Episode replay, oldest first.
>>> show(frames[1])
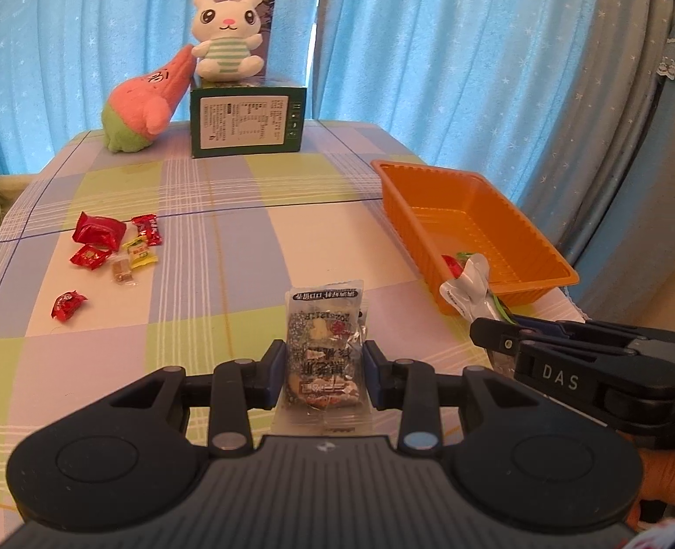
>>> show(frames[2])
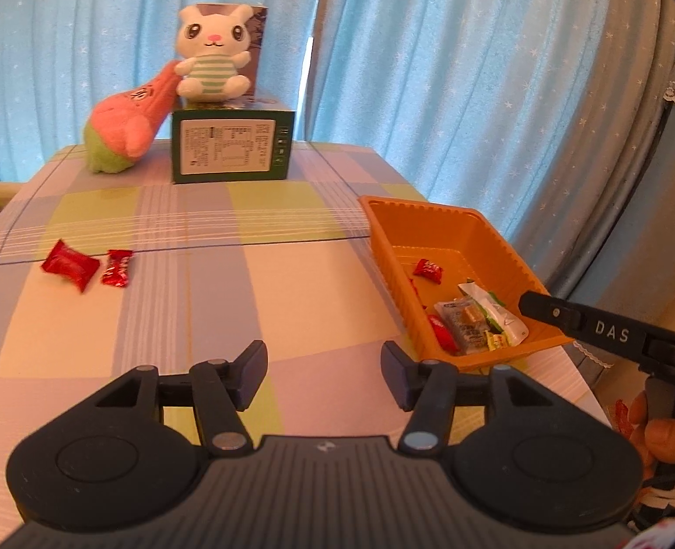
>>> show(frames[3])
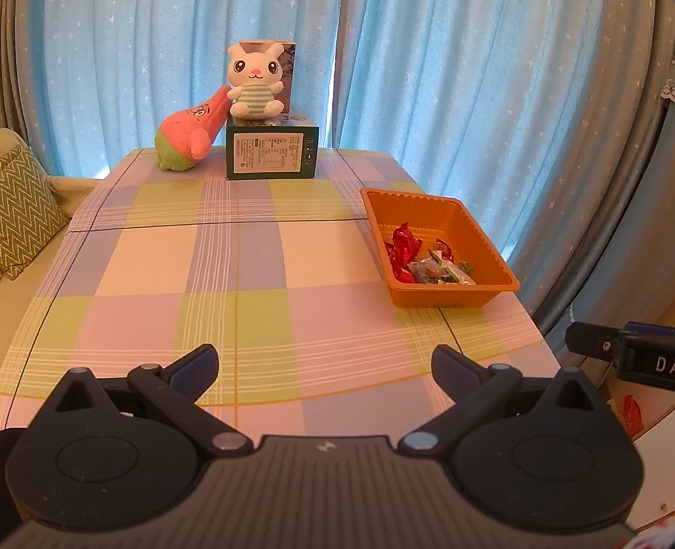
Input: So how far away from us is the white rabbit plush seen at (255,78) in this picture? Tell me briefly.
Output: Close to 59.3cm.
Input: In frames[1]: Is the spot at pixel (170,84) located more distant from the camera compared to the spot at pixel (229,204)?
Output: Yes.
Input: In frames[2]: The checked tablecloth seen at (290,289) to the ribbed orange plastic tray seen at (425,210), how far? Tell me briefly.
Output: approx 23.2cm
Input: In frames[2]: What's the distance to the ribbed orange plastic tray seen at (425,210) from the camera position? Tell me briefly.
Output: Depth: 46.2cm.
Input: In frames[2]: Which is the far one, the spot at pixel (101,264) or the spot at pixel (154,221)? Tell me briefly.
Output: Looks like the spot at pixel (154,221).
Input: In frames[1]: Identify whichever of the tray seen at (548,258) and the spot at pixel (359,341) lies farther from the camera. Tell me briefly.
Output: My answer is the tray seen at (548,258).
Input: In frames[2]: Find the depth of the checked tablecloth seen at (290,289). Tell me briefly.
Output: Close to 36.8cm.
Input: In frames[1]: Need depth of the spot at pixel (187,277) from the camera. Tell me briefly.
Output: Around 31.8cm.
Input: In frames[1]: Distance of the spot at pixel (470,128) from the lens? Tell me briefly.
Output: Approximately 91.3cm.
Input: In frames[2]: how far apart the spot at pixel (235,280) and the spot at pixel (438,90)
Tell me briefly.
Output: roughly 74.9cm
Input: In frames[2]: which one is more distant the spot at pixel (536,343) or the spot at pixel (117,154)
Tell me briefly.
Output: I think the spot at pixel (117,154).
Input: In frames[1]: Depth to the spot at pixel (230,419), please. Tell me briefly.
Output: It's about 6.8cm away.
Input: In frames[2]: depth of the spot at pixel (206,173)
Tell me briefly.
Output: It's roughly 49.4cm from the lens.
